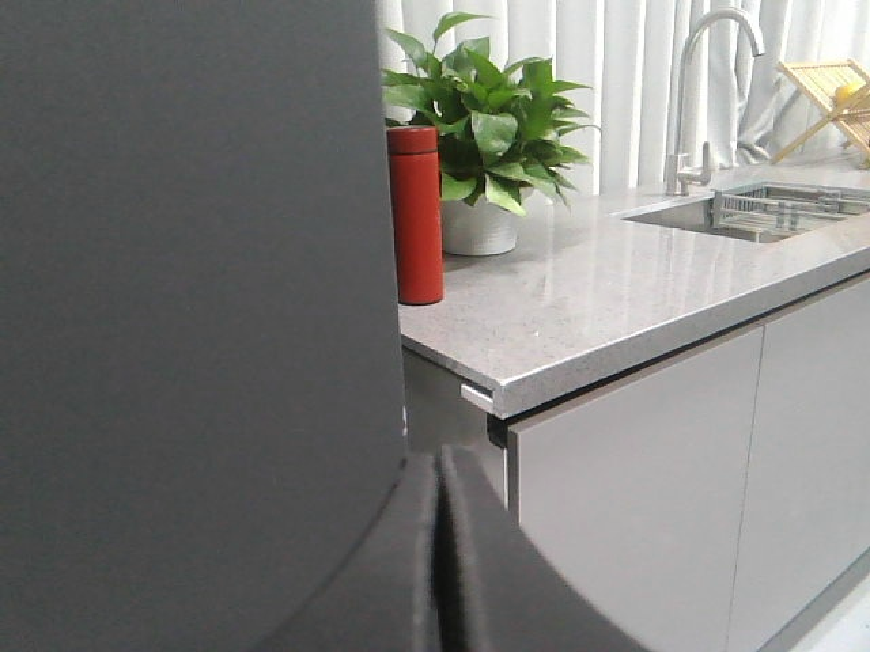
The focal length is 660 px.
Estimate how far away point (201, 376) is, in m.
0.39
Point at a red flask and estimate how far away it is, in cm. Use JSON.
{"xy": [415, 215], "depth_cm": 88.2}
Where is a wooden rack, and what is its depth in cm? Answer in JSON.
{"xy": [829, 97], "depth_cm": 193.7}
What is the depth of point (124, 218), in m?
0.34
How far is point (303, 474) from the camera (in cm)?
45.8
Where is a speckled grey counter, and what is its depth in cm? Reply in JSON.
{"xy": [612, 298], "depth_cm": 91.6}
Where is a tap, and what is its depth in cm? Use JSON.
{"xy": [673, 170], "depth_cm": 159.9}
